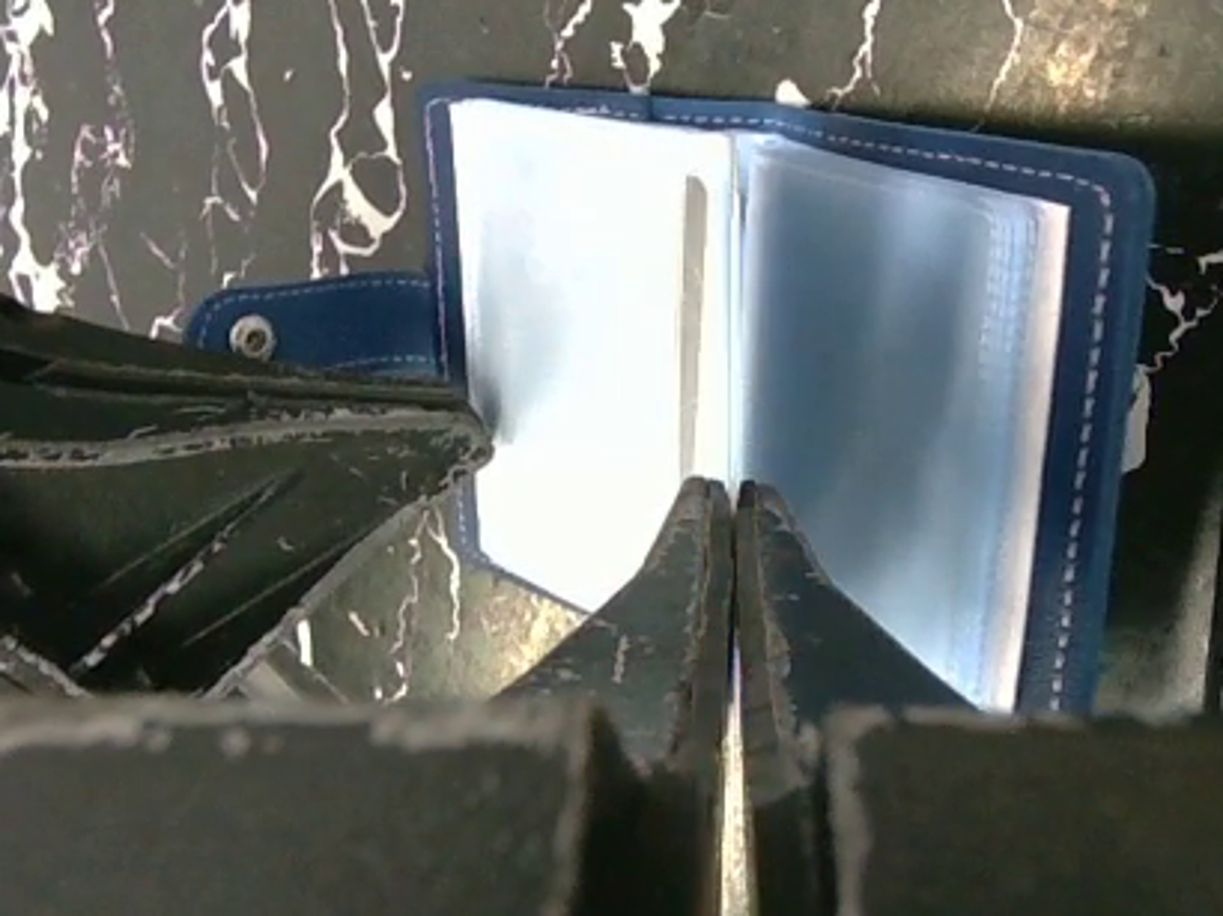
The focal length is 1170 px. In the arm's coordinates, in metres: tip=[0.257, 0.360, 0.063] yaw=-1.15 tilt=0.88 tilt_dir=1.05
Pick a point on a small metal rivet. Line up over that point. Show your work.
Small metal rivet: pixel (252, 338)
Spot straight below the gripper: (834, 473)
Error right in the picture: about -0.117 m
Error up in the picture: about 0.011 m
Picture right, in the arm's axes = (cos(yaw), sin(yaw)) = (cos(-1.15), sin(-1.15)) = (0.408, -0.913)
Picture up, in the arm's axes = (-sin(yaw), cos(yaw)) = (0.913, 0.408)
Move = error right * picture right + error up * picture up = -0.117 * (0.408, -0.913) + 0.011 * (0.913, 0.408) = (-0.038, 0.111) m
Target = tip + move = (0.257, 0.360) + (-0.038, 0.111) = (0.219, 0.471) m
Distance to move = sqrt((-0.038)^2 + 0.111^2) = 0.117 m
Lined up before the move (within 0.02 m)? 0.117 >= 0.02, so no
